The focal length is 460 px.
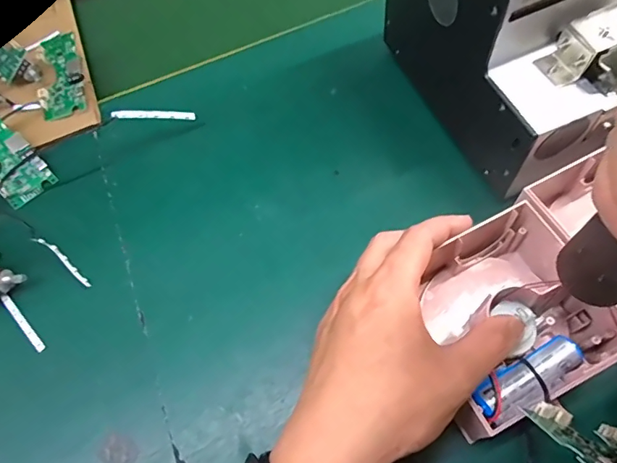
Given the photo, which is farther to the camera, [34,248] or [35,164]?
[35,164]

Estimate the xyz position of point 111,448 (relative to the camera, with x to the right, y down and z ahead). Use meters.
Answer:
(-0.124, 0.136, 0.288)

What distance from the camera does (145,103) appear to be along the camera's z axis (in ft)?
1.32

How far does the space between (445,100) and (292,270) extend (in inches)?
6.65

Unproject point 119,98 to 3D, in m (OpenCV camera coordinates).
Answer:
(-0.170, -0.120, 0.413)

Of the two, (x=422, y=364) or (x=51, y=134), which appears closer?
(x=422, y=364)

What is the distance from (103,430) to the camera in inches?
11.54

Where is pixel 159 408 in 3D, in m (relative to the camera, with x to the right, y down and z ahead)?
(-0.096, 0.114, 0.295)

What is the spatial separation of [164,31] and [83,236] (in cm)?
27.0

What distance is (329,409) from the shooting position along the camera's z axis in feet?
0.67

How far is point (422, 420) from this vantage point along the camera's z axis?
0.20m

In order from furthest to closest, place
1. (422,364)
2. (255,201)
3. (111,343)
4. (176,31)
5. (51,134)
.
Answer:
(176,31) → (51,134) → (255,201) → (111,343) → (422,364)

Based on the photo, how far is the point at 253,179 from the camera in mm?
361

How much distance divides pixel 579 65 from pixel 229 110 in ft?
0.84

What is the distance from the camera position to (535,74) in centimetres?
28.5

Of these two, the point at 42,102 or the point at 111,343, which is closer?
the point at 111,343

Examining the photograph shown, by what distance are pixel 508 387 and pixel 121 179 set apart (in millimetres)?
317

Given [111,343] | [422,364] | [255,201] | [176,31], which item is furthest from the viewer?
[176,31]

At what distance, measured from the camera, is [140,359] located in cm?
31.0

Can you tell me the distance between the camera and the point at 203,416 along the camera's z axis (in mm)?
291

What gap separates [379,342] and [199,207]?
0.20 m

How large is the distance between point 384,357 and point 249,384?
0.12m

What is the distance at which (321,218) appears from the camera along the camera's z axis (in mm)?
346
